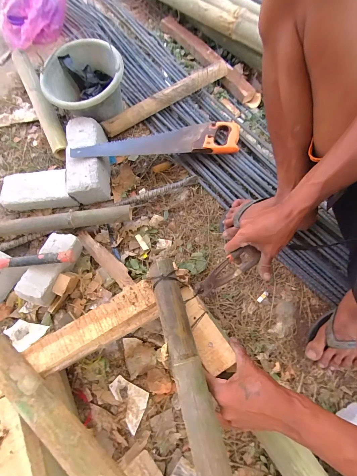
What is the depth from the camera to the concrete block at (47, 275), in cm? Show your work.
Edges: (69, 234), (29, 302)
True size parallel to the image plane ≈ 20.0 cm
Size in pixels = √((69 − 29)² + (302 − 234)²) = 79 px
Focal length ≈ 240 px
Distance from the camera = focal length × true size / size in pixels = 240 × 20.0 / 79 = 60.8 cm
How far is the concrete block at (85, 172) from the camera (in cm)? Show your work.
Edges: (86, 117), (88, 204)
True size parallel to the image plane ≈ 27.6 cm
Size in pixels = √((88 − 86)² + (204 − 117)²) = 87 px
Distance from the camera = focal length × true size / size in pixels = 240 × 27.6 / 87 = 76.1 cm
